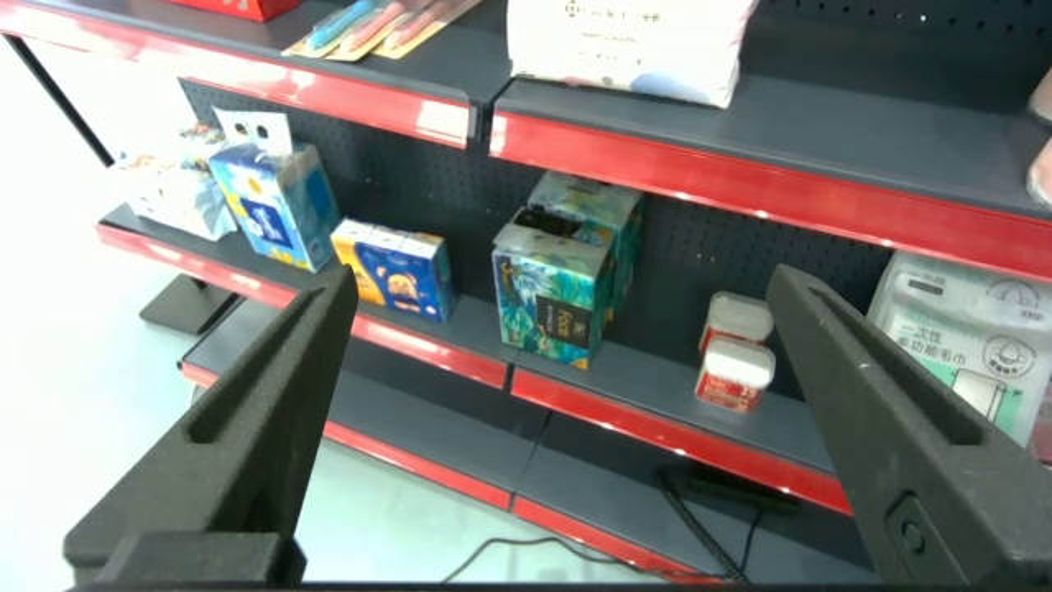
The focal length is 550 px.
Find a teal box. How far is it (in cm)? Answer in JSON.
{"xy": [275, 186], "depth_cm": 73.0}
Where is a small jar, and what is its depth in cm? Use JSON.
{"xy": [735, 377], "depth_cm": 65.8}
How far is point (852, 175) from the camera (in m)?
0.386
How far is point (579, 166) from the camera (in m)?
0.447
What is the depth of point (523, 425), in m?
1.048
